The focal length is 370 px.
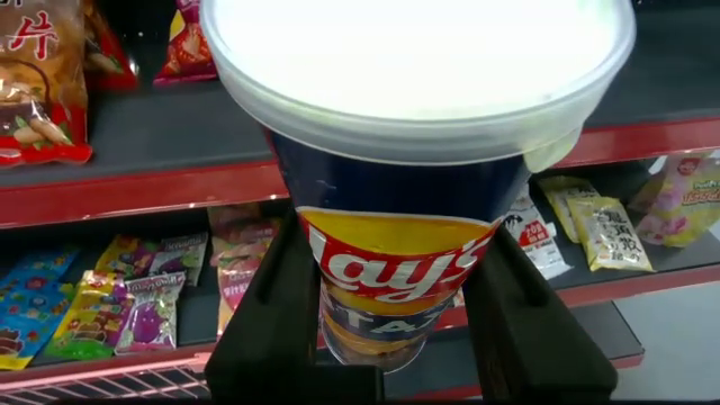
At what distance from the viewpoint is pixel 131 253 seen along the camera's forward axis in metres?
0.767

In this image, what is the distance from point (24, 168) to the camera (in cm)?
35.7

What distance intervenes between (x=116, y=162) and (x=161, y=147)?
0.043 metres

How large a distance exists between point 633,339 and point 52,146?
4.597 ft

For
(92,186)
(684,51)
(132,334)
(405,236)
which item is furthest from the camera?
(132,334)

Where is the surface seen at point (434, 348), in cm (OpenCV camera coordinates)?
(20.7, 38.7, 104.0)

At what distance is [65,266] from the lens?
0.771 m

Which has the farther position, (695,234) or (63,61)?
(695,234)

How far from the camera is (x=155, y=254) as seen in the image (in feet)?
2.525

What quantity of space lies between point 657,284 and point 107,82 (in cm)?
105.7

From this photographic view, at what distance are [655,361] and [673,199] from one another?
26.78 inches

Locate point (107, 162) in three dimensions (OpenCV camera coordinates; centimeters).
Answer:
(-25.3, -5.0, 35.8)

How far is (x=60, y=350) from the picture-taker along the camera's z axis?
0.674 metres

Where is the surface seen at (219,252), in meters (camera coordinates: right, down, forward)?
(-0.295, 0.083, 0.754)

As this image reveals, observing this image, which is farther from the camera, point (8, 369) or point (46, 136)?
point (8, 369)

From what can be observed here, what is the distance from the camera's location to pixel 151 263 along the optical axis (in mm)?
752

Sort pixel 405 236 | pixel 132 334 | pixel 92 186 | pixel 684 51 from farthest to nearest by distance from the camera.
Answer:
pixel 132 334, pixel 684 51, pixel 92 186, pixel 405 236

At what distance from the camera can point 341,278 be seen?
0.270 feet

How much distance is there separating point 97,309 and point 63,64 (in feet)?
1.693

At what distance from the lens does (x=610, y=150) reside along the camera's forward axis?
0.399 metres

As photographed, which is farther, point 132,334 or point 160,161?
point 132,334

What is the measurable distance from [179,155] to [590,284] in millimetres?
778

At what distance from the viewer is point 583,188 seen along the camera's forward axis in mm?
877
